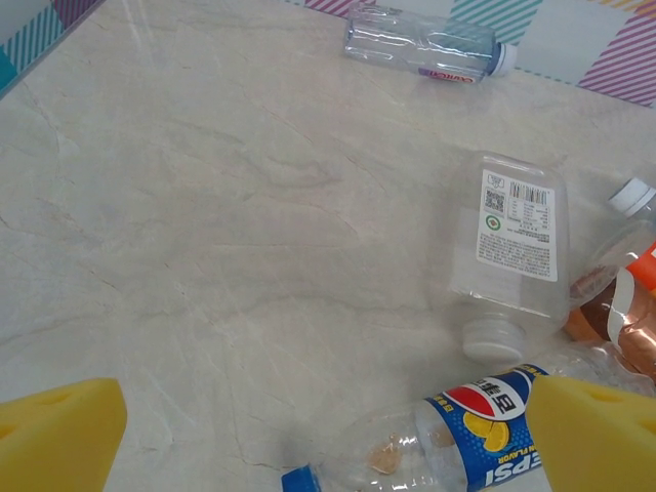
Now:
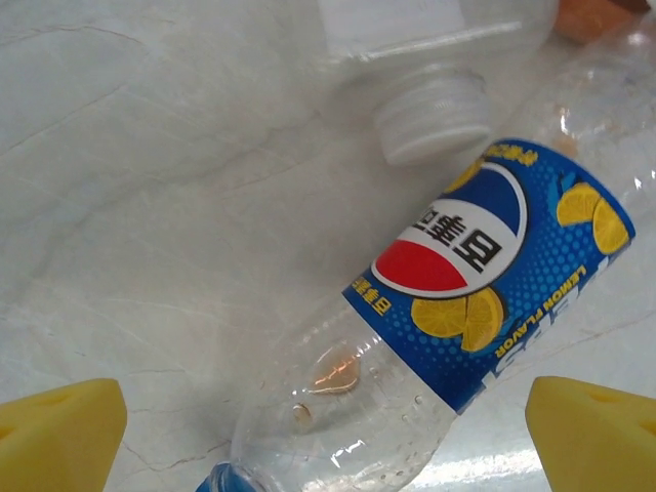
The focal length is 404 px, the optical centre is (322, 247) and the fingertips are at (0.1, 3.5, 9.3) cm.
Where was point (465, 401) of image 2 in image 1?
[474, 481]
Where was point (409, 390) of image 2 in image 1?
[450, 456]
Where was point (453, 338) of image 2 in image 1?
[481, 438]
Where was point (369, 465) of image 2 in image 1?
out of view
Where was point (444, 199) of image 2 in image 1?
[490, 377]
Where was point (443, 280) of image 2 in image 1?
[483, 408]
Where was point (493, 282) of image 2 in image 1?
[507, 421]
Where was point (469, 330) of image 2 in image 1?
[490, 438]
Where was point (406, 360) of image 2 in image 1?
[454, 436]
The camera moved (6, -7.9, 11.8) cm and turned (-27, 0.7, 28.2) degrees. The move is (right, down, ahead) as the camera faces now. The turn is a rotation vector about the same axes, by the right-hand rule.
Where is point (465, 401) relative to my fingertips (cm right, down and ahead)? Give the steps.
Same point in image 1: (474, 481)
Lens distortion: small
Corrected for the turn = (474, 481) rotated by (27, -0.7, -28.2) degrees = (494, 191)
Disparity in y = 191 − 401 = -210 px
Pixels from centre = 191 − 247 = -56 px
Depth = (focal length × move down − pixels from centre × move ahead) ÷ disparity = (404 × (-7.9) − (-56) × 11.8) ÷ (-210) = (-3191.6 − (-660.8)) ÷ (-210) = -2530.8 ÷ (-210) = 12.1 cm
Right of the camera = (x − centre x) × depth ÷ focal length = (465 − 322) × 12.1 ÷ 404 = 4.3 cm
Down from the camera = (y − centre y) × depth ÷ focal length = (401 − 247) × 12.1 ÷ 404 = 4.6 cm
Offset = (right, down, depth) − fingertips = (4.3, 4.6, 12.1) − (0.1, 3.5, 9.3) = (4.2, 1.1, 2.8) cm
Is that point where the fingertips would close? no
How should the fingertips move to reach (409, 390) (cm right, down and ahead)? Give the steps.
Same point in image 1: (450, 456)
Lens distortion: small
Corrected for the turn = (450, 456) rotated by (27, -0.7, -28.2) degrees = (467, 182)
Disparity in y = 182 − 390 = -208 px
Pixels from centre = 182 − 247 = -65 px
Depth = (focal length × move down − pixels from centre × move ahead) ÷ disparity = (404 × (-7.9) − (-65) × 11.8) ÷ (-208) = (-3191.6 − (-767)) ÷ (-208) = -2424.6 ÷ (-208) = 11.7 cm
Right of the camera = (x − centre x) × depth ÷ focal length = (409 − 322) × 11.7 ÷ 404 = 2.5 cm
Down from the camera = (y − centre y) × depth ÷ focal length = (390 − 247) × 11.7 ÷ 404 = 4.1 cm
Offset = (right, down, depth) − fingertips = (2.5, 4.1, 11.7) − (0.1, 3.5, 9.3) = (2.4, 0.6, 2.4) cm
Is that point where the fingertips would close? no
